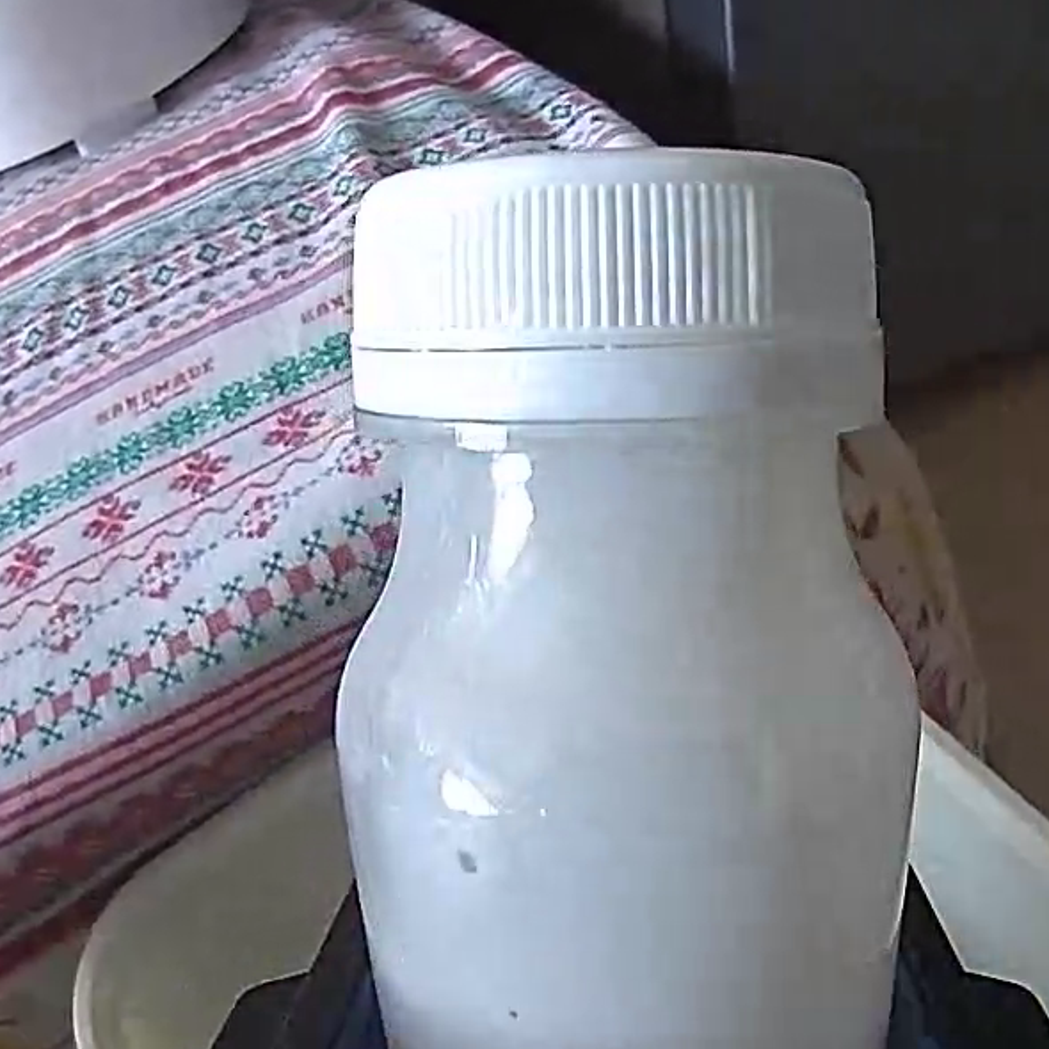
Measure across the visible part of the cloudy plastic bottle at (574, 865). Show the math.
True span ~ 4.9 cm
Opposite edges: (357, 889), (910, 830)
Span in the image = sqrt((910 - 357)**2 + (889 - 830)**2) = 556 px
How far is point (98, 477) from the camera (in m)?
0.287
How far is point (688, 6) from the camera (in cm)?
46.3
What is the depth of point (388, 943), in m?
0.092
